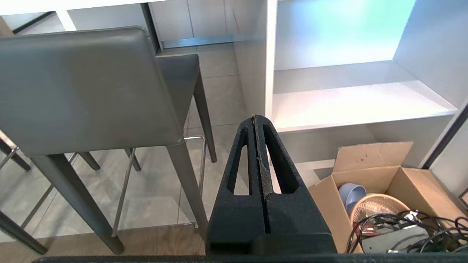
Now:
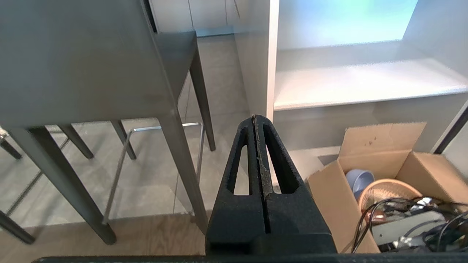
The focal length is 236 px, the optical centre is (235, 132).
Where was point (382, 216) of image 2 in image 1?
[373, 228]
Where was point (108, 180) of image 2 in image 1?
[115, 191]
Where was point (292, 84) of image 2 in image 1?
[288, 107]
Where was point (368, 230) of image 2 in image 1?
[358, 243]
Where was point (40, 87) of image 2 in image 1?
[61, 122]
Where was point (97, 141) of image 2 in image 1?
[103, 153]
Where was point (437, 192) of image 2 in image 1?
[422, 207]
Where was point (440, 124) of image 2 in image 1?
[427, 141]
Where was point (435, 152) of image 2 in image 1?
[422, 167]
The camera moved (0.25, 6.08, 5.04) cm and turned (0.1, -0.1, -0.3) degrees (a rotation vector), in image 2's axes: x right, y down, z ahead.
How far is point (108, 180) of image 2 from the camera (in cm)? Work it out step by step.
Match in image 1: (115, 191)
Lens distortion: small
Corrected for the turn = (115, 191) rotated by (-0.1, 0.1, 0.3) degrees = (115, 191)
Parallax in y = 191 − 180 = 11 px
Pixels from centre = 191 − 132 = 59 px
Depth = (focal length × move down − pixels from centre × move ahead) / parallax = (236 × 6.08 − 59 × 5.04) / 11 = (1434.88 − 297.36) / 11 = 1137.52 / 11 = 103.4 cm
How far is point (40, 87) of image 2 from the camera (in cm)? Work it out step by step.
Match in image 1: (61, 122)
Lens distortion: small
Corrected for the turn = (61, 122) rotated by (-0.1, 0.1, 0.3) degrees = (62, 122)
Parallax in y = 122 − 87 = 35 px
Pixels from centre = 122 − 132 = -10 px
Depth = (focal length × move down − pixels from centre × move ahead) / parallax = (236 × 6.08 − (-10) × 5.04) / 35 = (1434.88 − (-50.4)) / 35 = 1485.28 / 35 = 42.4 cm
